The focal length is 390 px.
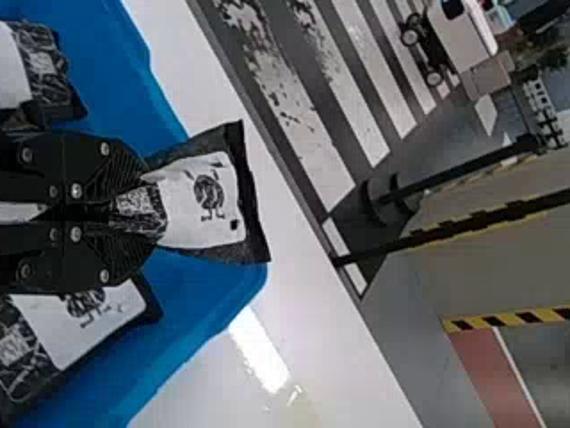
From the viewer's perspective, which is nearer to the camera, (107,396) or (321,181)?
(107,396)

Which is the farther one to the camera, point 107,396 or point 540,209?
point 540,209

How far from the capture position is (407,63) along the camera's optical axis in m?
3.907

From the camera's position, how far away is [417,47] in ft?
14.438

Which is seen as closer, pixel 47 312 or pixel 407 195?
pixel 47 312

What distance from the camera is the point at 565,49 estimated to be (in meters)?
9.495

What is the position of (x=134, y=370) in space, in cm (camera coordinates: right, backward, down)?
(-9.3, -23.3, 9.6)

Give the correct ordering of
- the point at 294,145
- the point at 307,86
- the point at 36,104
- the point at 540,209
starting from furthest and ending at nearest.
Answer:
the point at 307,86 → the point at 294,145 → the point at 540,209 → the point at 36,104

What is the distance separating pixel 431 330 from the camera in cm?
243.2

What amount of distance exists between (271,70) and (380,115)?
122.0 cm

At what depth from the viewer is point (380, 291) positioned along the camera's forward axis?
212.6 cm

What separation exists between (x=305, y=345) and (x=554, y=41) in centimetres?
1209.5

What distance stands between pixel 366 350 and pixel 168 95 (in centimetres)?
40.2

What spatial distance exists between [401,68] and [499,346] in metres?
2.641

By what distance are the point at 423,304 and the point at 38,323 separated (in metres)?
2.498

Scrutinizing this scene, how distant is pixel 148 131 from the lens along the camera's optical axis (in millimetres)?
303

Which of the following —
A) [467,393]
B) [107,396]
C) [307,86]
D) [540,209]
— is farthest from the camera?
[467,393]

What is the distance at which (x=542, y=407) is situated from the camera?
3625 millimetres

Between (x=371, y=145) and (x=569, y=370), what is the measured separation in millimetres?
4414

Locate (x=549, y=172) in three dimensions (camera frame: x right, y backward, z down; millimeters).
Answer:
(1527, -2259, -243)

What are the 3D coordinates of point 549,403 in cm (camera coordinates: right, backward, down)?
(256.6, -380.2, 184.8)

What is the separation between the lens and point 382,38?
3.541 meters

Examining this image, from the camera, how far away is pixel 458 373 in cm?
253.6
